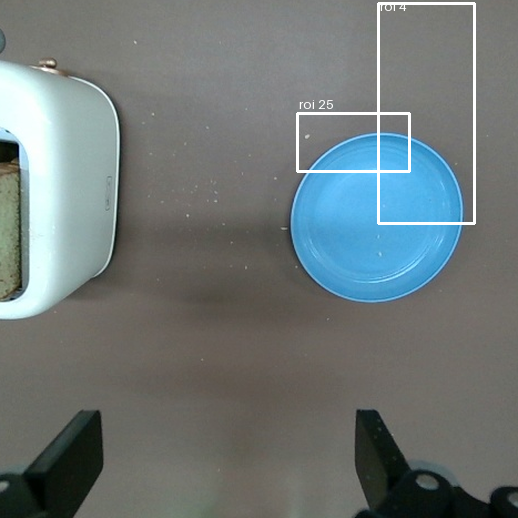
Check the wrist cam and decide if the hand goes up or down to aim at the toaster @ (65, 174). up
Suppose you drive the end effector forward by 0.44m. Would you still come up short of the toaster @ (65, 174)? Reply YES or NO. NO
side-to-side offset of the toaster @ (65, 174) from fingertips 0.155m left
